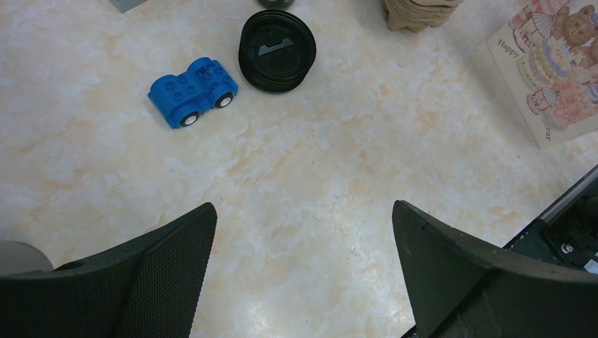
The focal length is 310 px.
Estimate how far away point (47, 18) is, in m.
0.370
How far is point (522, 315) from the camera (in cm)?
6.1
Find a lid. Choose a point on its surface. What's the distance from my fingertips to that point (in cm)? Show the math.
Where the fingertips would meet: at (303, 208), depth ≈ 14.9 cm
Lid: at (277, 48), depth ≈ 37.8 cm
Ahead = object depth - fingertip depth = 37.8 - 14.9 = 22.9 cm
Right of the fingertips ≈ -3.3 cm
Down from the fingertips ≈ -16.9 cm
Straight-line distance = √(ahead² + right² + down²) = √(22.9² + (-3.3)² + (-16.9)²) = 28.7 cm
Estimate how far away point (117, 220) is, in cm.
32.3
